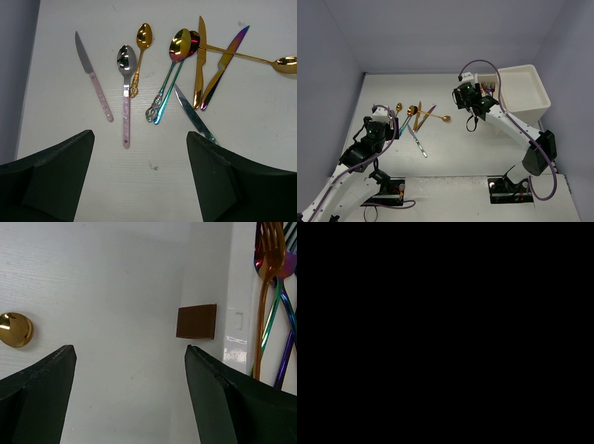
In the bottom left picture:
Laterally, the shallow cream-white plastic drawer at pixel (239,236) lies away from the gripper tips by 2 inches right.
